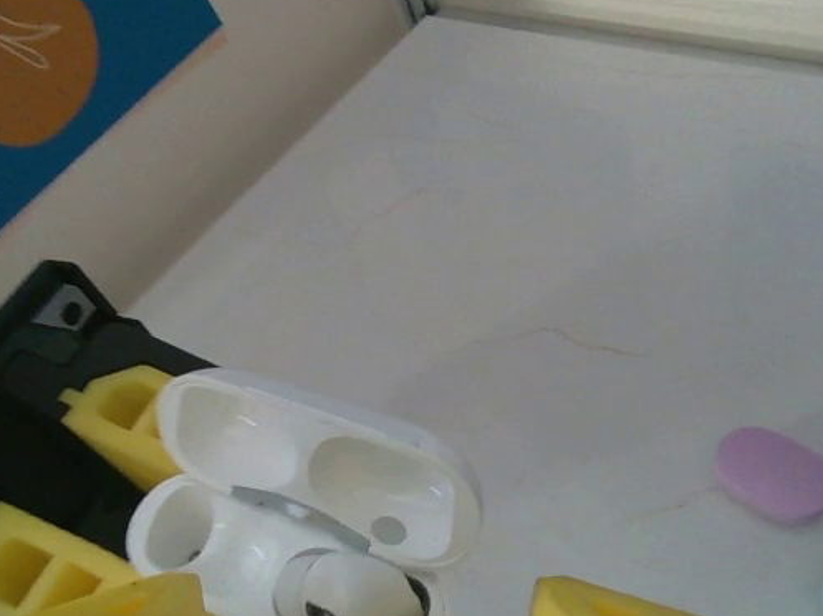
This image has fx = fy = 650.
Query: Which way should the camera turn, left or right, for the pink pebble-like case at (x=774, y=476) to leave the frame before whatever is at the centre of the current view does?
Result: left
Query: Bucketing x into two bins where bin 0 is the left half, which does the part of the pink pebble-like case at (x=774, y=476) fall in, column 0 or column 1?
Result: column 1
